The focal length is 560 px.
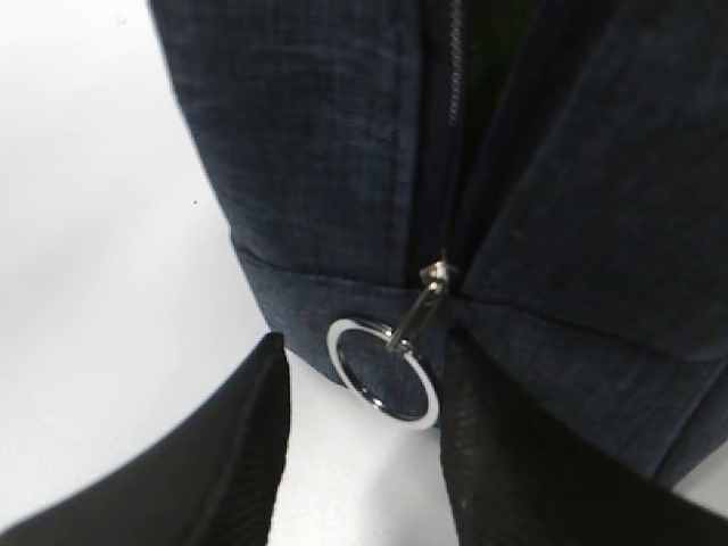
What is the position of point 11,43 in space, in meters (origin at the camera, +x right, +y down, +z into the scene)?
(-0.215, -0.126, 0.340)

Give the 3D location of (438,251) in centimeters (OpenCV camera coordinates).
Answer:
(1.2, 0.0, 9.2)

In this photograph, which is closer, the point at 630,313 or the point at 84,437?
the point at 630,313

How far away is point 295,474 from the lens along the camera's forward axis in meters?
0.180

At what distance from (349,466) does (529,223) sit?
128 millimetres

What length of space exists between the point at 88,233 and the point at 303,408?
5.19 inches

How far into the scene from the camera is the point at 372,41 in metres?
0.067

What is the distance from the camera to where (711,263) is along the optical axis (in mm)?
72

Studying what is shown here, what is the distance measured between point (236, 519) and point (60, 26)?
0.360 meters

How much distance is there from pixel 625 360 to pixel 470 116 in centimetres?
5.8

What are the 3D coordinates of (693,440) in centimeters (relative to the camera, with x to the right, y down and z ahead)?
(7.1, 4.1, 12.2)

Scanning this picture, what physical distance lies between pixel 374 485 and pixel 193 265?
0.114 metres

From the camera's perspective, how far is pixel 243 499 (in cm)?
8.0

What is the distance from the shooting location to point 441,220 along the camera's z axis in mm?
85

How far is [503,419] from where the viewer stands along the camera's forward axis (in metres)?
0.083

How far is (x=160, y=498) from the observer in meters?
0.064

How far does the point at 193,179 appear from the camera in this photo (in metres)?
0.257

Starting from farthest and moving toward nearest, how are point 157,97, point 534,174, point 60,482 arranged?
point 157,97 → point 60,482 → point 534,174

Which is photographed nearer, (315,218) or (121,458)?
(315,218)

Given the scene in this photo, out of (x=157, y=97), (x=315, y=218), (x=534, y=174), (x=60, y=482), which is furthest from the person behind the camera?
(x=157, y=97)

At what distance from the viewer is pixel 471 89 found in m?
0.066

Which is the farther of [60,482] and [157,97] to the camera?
[157,97]

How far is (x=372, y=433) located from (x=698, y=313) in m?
0.122
